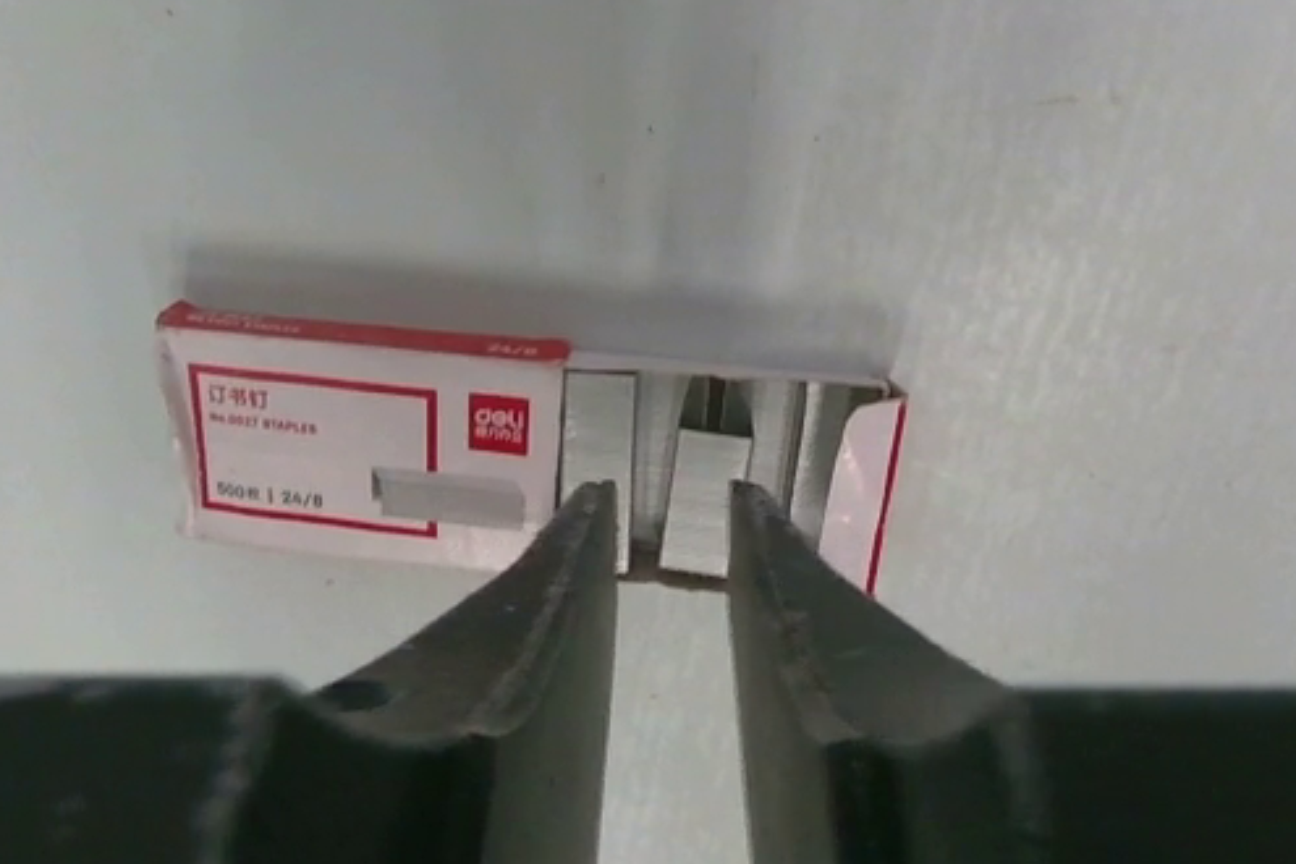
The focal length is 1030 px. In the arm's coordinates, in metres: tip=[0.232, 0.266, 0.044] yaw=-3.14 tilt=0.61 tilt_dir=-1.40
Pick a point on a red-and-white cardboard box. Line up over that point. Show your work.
Red-and-white cardboard box: pixel (328, 435)
Going straight down, the gripper lands at: (684, 465)
Offset right in the image ≈ -0.056 m
Offset up in the image ≈ 0.005 m
Image right, in the arm's axes = (cos(yaw), sin(yaw)) = (cos(-3.14), sin(-3.14)) = (-1.000, -0.002)
Image up, in the arm's axes = (-sin(yaw), cos(yaw)) = (0.002, -1.000)
Move = offset right × image right + offset up × image up = -0.056 × (-1.000, -0.002) + 0.005 × (0.002, -1.000) = (0.056, -0.005) m
Goal = tip + move = (0.232, 0.266) + (0.056, -0.005) = (0.288, 0.261) m
Distance to move = √(0.056² + (-0.005)²) = 0.056 m
Lined up to begin with (within 0.02 m)? 0.056 ≥ 0.02, so no
